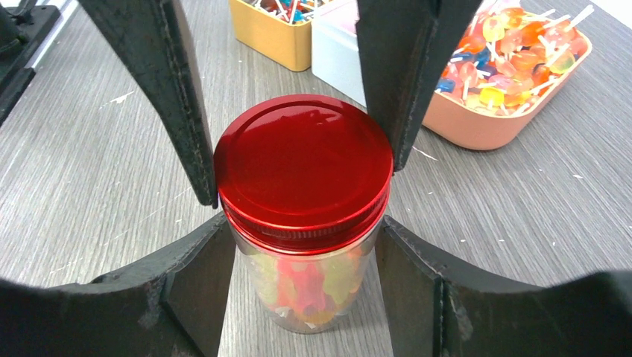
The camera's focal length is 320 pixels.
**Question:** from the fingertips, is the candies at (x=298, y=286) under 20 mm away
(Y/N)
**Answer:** N

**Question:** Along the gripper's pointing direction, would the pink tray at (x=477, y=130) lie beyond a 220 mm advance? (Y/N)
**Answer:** N

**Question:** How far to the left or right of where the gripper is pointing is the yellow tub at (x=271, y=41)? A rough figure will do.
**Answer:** 39 mm left

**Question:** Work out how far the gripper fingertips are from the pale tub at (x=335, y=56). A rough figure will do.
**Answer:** 205 mm

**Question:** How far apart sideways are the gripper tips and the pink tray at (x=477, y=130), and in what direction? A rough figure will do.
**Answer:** 133 mm right

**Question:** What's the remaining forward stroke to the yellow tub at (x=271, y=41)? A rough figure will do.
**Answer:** 252 mm

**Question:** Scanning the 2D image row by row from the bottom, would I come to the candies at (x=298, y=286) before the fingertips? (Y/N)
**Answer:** Y

